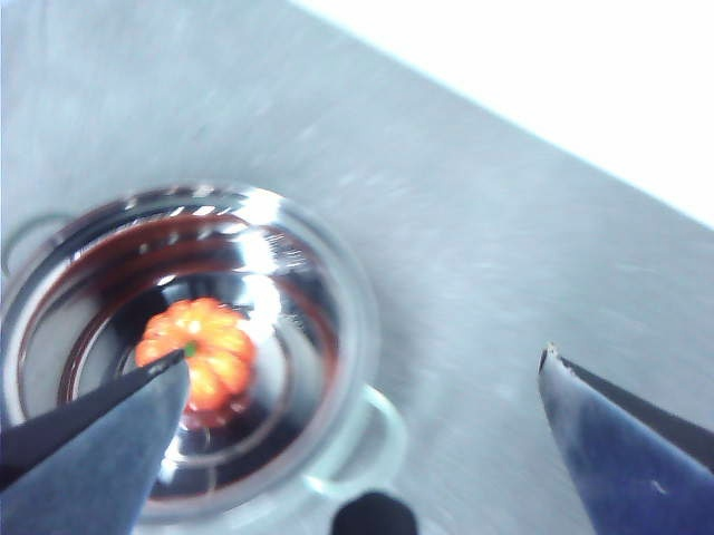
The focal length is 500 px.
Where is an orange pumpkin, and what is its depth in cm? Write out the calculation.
Location: (202, 328)
Edge pixels: (159, 314), (245, 387)
Apparent size = sqrt((245 - 159)^2 + (387 - 314)^2) = 113 px
Physical size ≈ 7.9 cm
Distance = focal length * physical size / apparent size = 500 * 7.9 / 113 = 35.0 cm
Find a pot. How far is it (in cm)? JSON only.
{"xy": [241, 247], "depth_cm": 39.8}
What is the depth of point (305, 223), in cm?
36.9
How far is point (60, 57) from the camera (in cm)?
60.2
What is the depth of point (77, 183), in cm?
51.9
